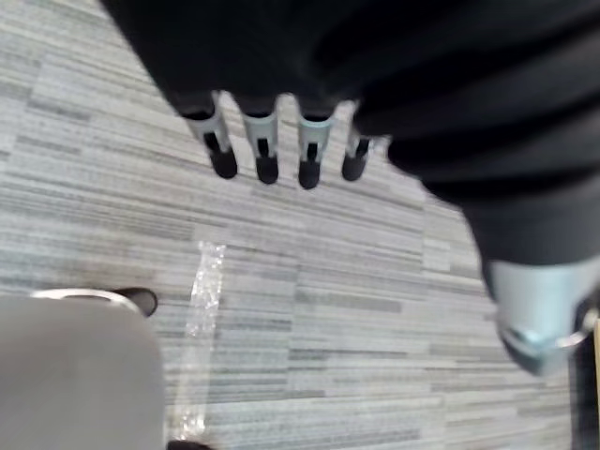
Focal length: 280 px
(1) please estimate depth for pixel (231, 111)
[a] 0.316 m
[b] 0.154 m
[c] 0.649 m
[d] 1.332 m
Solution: c
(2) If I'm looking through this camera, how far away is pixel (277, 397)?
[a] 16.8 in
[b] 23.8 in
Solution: b
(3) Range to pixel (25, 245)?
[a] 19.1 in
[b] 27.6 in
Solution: a
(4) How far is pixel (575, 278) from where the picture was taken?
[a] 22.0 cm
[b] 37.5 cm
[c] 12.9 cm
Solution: c
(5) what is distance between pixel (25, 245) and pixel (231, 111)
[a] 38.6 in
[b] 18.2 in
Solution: b
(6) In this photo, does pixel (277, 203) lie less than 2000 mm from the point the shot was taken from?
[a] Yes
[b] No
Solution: a
